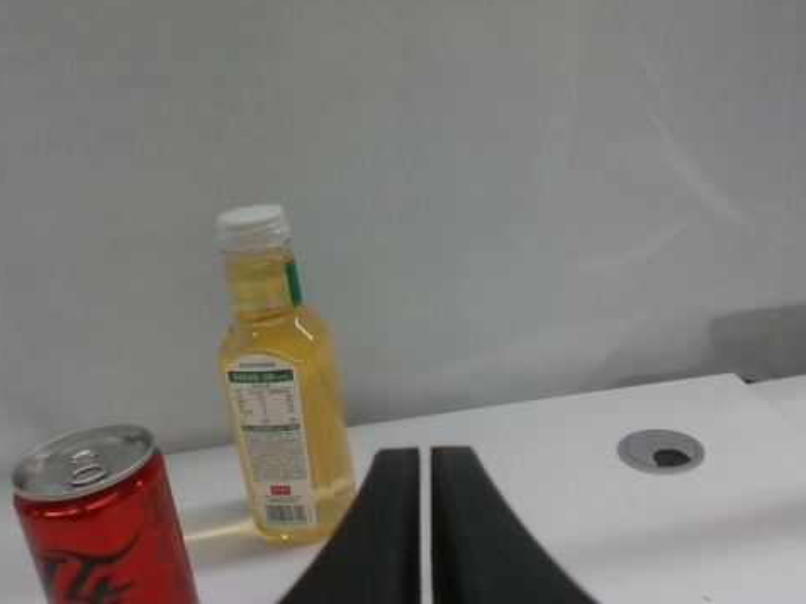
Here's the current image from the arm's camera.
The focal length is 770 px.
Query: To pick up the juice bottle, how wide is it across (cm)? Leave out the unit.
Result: 6.7
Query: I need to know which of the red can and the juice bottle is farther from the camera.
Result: juice bottle
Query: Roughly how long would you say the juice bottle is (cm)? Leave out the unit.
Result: 20.6
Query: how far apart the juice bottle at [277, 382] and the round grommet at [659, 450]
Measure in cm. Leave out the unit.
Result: 26.8
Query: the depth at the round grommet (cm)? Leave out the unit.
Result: 52.4
